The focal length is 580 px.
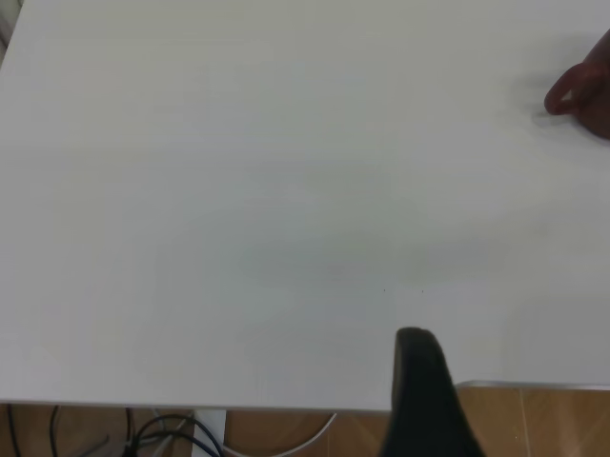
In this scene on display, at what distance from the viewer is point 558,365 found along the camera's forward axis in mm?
477

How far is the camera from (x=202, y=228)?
530 mm

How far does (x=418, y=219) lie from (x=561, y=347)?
0.522 feet

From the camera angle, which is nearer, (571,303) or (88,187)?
(571,303)

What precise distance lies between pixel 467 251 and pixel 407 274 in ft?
0.19

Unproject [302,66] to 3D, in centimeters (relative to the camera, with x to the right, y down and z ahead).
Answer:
(-0.9, -17.6, 60.8)

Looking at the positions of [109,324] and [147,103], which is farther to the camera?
[147,103]

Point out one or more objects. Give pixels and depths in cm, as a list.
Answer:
- red cup (583, 91): 52.6 cm

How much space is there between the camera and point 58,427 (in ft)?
4.20

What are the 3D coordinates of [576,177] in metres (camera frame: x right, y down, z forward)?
(0.247, -0.054, 0.550)

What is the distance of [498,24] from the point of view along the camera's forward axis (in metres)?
0.63

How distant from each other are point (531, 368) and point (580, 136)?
0.24 metres

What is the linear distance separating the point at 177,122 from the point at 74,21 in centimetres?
18.0

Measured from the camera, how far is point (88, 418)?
1.28 meters

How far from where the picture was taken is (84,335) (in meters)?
0.49

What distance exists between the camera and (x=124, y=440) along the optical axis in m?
1.26

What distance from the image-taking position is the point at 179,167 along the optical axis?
1.831 ft

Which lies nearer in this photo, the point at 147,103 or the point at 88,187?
the point at 88,187
